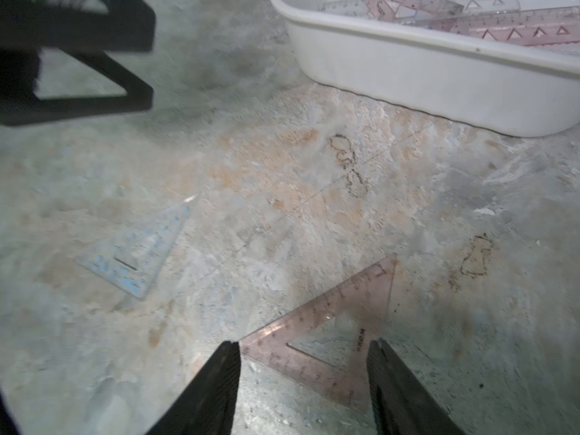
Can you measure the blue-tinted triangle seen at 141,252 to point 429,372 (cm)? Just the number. 21.2
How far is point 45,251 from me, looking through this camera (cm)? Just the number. 21.7
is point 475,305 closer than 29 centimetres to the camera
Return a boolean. True
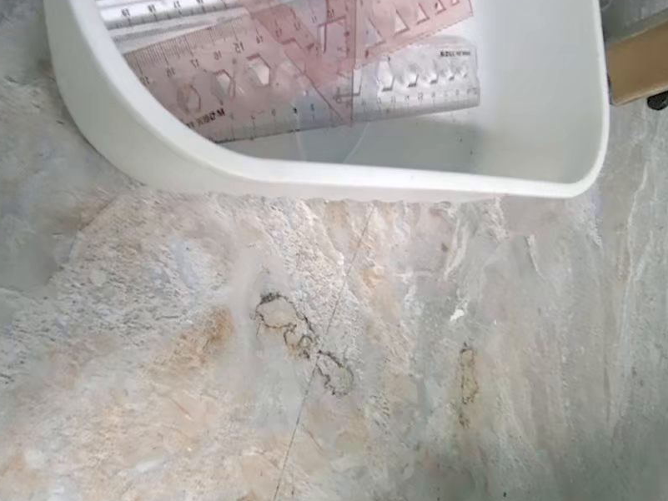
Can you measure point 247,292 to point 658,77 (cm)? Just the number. 32.7
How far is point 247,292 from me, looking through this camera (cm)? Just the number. 21.4
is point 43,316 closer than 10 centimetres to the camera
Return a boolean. False
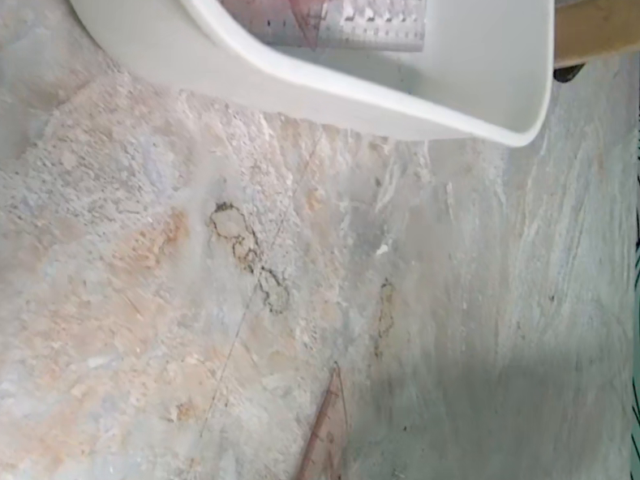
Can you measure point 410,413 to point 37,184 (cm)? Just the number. 24.1
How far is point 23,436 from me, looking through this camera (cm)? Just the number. 14.7
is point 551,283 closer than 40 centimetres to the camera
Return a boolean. False
